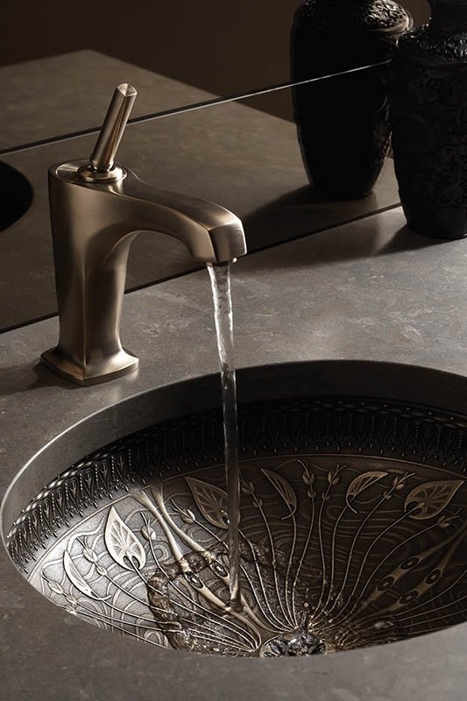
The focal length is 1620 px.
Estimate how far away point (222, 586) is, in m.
1.018
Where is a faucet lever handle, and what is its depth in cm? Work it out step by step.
Pixel: (113, 128)
Edge pixels: (97, 172), (129, 83)
Apparent size = √((129 - 97)² + (172 - 83)²) = 95 px
True size ≈ 5.8 cm
Depth = focal length × true size / apparent size = 1620 × 5.8 / 95 = 98.9 cm
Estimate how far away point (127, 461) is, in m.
1.067
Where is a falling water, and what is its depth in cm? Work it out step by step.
Pixel: (229, 414)
Edge pixels: (221, 266), (237, 608)
Apparent size = √((237 - 221)² + (608 - 266)²) = 342 px
True size ≈ 21.1 cm
Depth = focal length × true size / apparent size = 1620 × 21.1 / 342 = 99.9 cm
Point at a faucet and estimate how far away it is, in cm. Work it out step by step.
Pixel: (107, 241)
Edge pixels: (75, 383), (136, 91)
Apparent size = √((136 - 75)² + (383 - 91)²) = 298 px
True size ≈ 18.8 cm
Depth = focal length × true size / apparent size = 1620 × 18.8 / 298 = 102.2 cm
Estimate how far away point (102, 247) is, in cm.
102.8
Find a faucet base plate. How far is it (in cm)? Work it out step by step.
Pixel: (90, 370)
Edge pixels: (42, 362), (137, 369)
Apparent size = √((137 - 42)² + (369 - 362)²) = 95 px
True size ≈ 6.3 cm
Depth = focal length × true size / apparent size = 1620 × 6.3 / 95 = 107.4 cm
